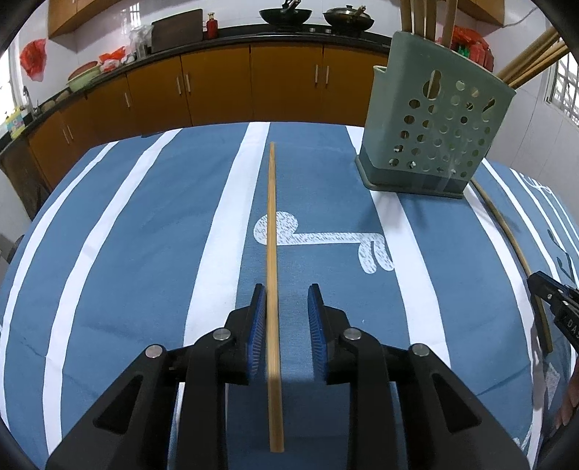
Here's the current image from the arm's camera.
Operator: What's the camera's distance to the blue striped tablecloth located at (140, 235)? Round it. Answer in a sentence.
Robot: Seen from the camera, the blue striped tablecloth located at (140, 235) lies at a depth of 16 cm.
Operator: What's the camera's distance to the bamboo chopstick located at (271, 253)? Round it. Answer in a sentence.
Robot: Seen from the camera, the bamboo chopstick located at (271, 253) lies at a depth of 15 cm.
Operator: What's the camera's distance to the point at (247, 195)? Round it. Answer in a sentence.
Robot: Seen from the camera, the point at (247, 195) lies at a depth of 19 cm.
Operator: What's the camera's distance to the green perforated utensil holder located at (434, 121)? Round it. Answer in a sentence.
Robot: Seen from the camera, the green perforated utensil holder located at (434, 121) lies at a depth of 14 cm.
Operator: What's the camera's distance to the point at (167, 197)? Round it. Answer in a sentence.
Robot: Seen from the camera, the point at (167, 197) lies at a depth of 19 cm.
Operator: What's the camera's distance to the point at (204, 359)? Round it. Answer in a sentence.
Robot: Seen from the camera, the point at (204, 359) lies at a depth of 6 cm.
